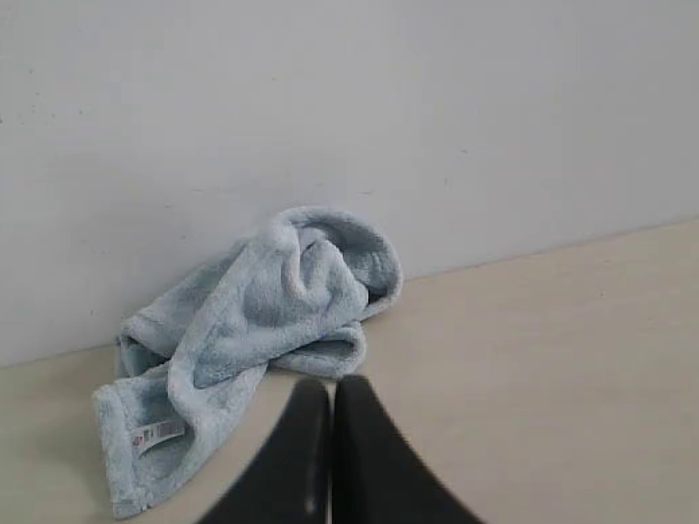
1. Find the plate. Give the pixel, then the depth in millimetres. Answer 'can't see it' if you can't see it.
can't see it
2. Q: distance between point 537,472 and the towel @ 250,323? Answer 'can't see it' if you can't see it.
~294 mm
